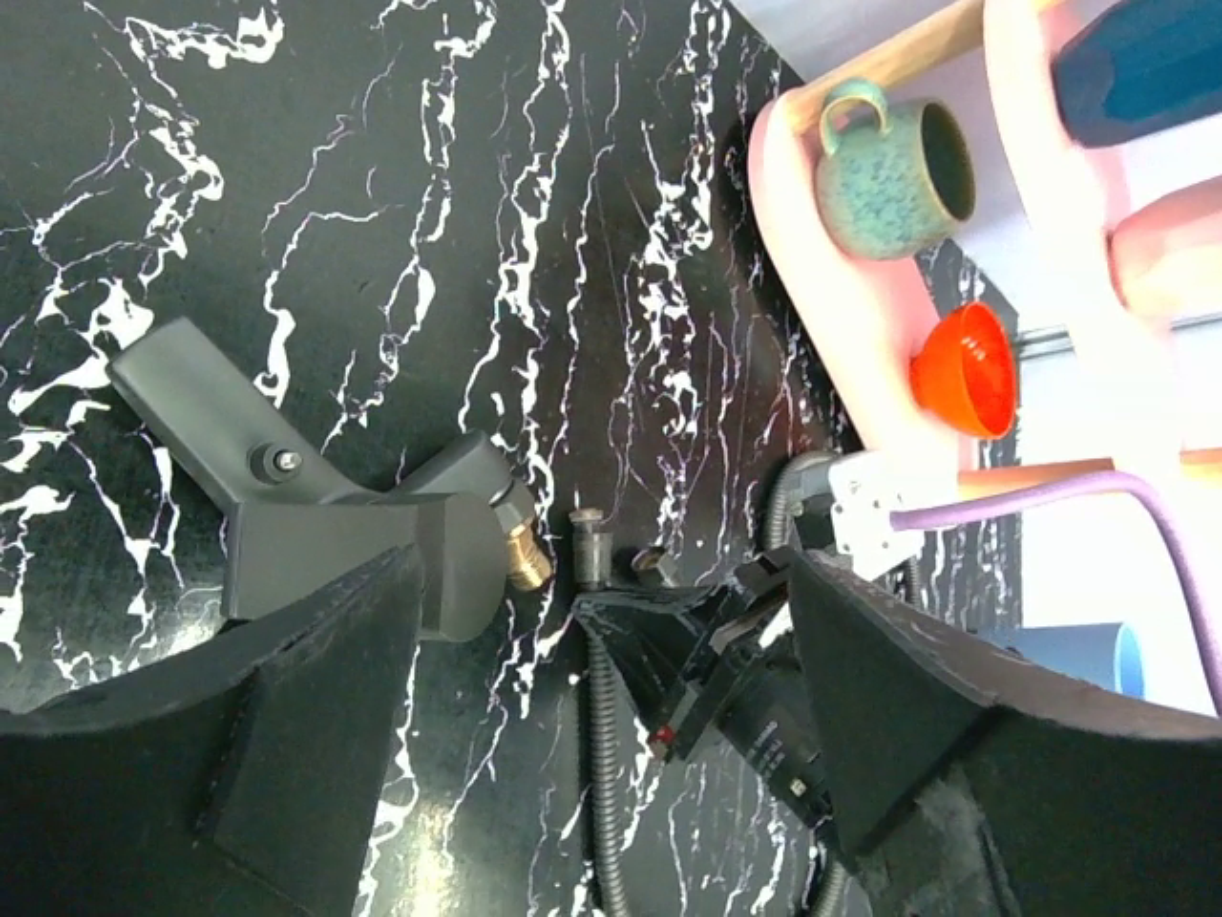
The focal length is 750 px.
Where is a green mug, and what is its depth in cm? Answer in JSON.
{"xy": [892, 172], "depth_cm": 50.0}
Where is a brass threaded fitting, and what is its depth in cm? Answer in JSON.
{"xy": [527, 562], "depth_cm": 35.5}
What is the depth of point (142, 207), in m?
0.279
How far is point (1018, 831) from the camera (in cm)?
6.6
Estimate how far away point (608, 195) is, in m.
0.450
